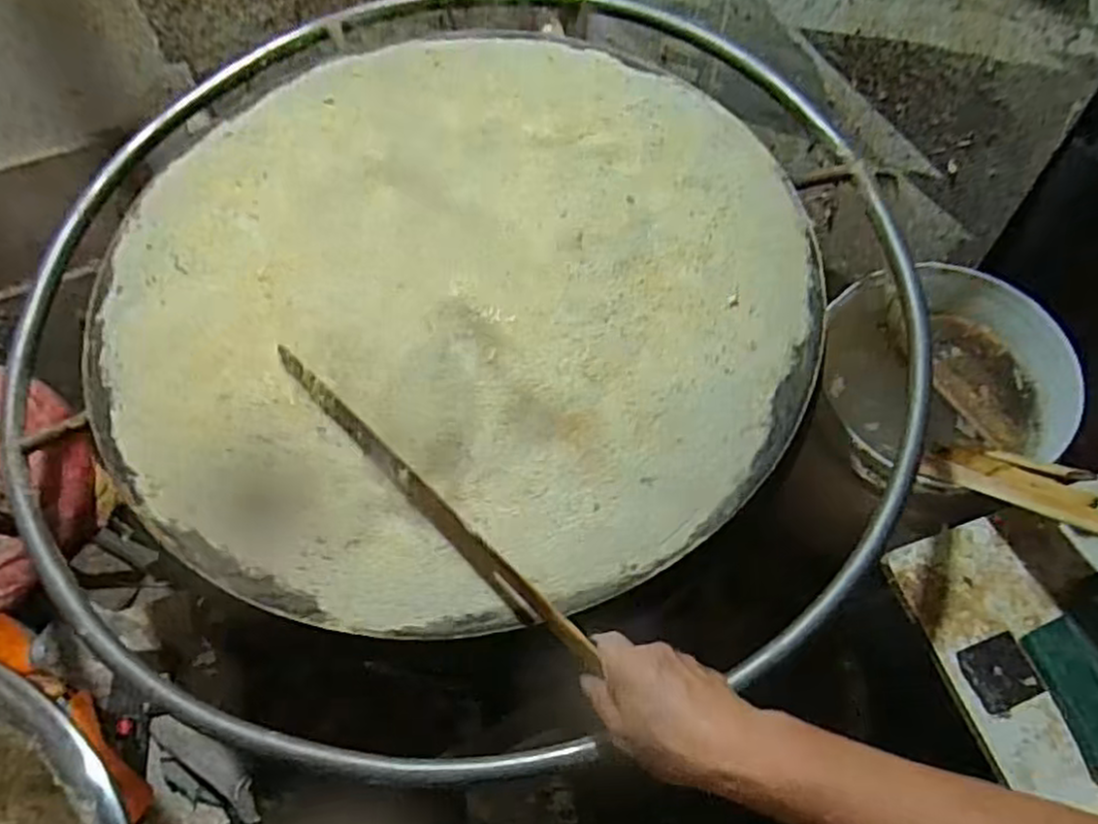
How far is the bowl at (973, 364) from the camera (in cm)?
82.8
